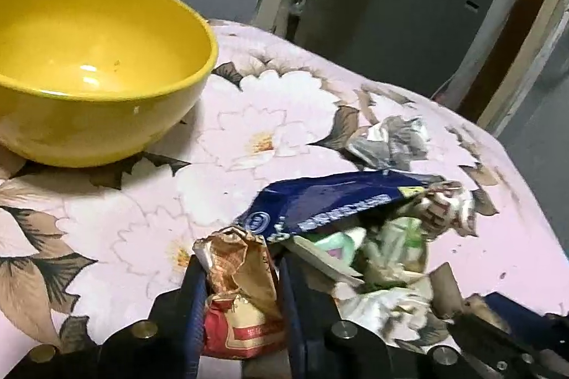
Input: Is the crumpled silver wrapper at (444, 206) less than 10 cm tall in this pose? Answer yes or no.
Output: yes
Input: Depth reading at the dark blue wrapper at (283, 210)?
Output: about 13.9 cm
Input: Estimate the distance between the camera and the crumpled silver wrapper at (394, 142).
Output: about 19.9 cm
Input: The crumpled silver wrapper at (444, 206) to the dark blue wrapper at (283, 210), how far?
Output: about 7.9 cm
